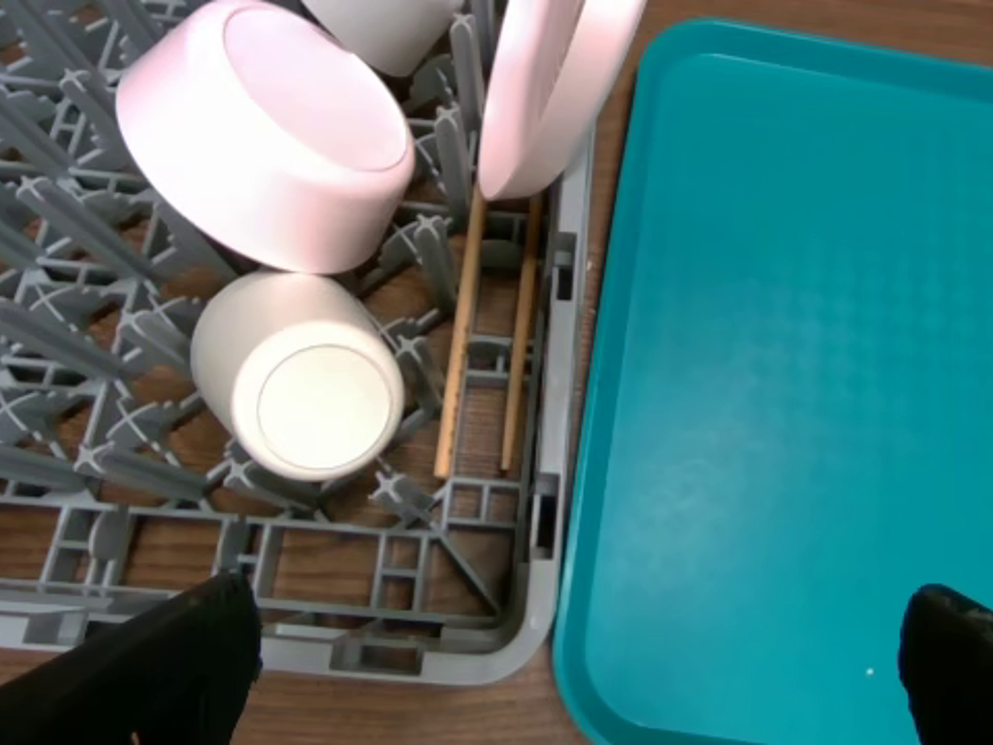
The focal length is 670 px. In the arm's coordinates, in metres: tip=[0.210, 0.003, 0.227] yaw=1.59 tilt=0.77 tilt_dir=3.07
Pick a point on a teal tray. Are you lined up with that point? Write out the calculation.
Teal tray: at (874, 431)
Going straight down, the gripper lands at: (543, 601)
Gap right in the image ≈ 0.177 m
Gap up in the image ≈ 0.086 m
Image right, in the arm's axes = (cos(yaw), sin(yaw)) = (cos(1.59), sin(1.59)) = (-0.019, 1.000)
Image up, in the arm's axes = (-sin(yaw), cos(yaw)) = (-1.000, -0.019)
Move = gap right × image right + gap up × image up = 0.177 × (-0.019, 1.000) + 0.086 × (-1.000, -0.019) = (-0.089, 0.175) m
New position = tip + move = (0.210, 0.003) + (-0.089, 0.175) = (0.121, 0.178) m
Length of the move = √((-0.089)² + 0.175²) = 0.196 m
Lined up (within 0.02 m)? 0.196 ≥ 0.02, so no
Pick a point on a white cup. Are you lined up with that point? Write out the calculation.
White cup: at (294, 365)
Going straight down, the gripper lands at: (543, 601)
Gap right in the image ≈ -0.084 m
Gap up in the image ≈ 0.073 m
Image right, in the arm's axes = (cos(yaw), sin(yaw)) = (cos(1.59), sin(1.59)) = (-0.019, 1.000)
Image up, in the arm's axes = (-sin(yaw), cos(yaw)) = (-1.000, -0.019)
Move = gap right × image right + gap up × image up = -0.084 × (-0.019, 1.000) + 0.073 × (-1.000, -0.019) = (-0.071, -0.085) m
New position = tip + move = (0.210, 0.003) + (-0.071, -0.085) = (0.139, -0.082) m
Length of the move = √((-0.071)² + (-0.085)²) = 0.111 m
Lined up (within 0.02 m)? 0.111 ≥ 0.02, so no
